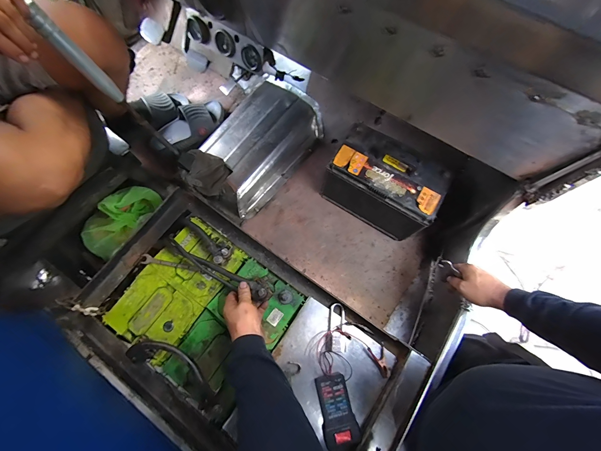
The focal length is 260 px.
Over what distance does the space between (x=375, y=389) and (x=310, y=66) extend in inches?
26.75

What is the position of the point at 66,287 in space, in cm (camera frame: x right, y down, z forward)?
(-60.7, 16.0, 68.1)

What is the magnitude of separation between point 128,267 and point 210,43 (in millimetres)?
574

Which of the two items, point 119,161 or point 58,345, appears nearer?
point 58,345

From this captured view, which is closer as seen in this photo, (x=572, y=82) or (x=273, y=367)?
(x=572, y=82)

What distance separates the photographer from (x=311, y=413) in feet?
1.677

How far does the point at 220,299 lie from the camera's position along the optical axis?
57.6cm

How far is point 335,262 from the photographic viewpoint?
799 millimetres

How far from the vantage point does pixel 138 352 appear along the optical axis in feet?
1.683

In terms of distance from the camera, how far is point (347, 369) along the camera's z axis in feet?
1.771

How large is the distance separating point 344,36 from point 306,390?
659mm

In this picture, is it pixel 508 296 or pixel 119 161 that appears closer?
pixel 508 296

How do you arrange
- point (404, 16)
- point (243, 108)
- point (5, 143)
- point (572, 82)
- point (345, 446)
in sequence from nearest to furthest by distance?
point (572, 82) → point (404, 16) → point (5, 143) → point (345, 446) → point (243, 108)

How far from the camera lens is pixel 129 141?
0.837m

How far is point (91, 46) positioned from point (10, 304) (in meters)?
0.661

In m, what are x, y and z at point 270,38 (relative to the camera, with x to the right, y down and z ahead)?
(-0.063, -0.389, 0.548)

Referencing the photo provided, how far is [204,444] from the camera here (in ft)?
1.615

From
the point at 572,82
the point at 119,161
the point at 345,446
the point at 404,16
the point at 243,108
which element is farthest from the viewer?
the point at 243,108

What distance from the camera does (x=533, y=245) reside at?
1259 mm

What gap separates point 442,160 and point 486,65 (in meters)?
0.323

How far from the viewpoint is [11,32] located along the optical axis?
14.36 inches

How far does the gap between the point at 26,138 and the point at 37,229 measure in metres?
0.352

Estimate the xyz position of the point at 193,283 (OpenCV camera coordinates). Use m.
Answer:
(-0.241, 0.130, 0.590)
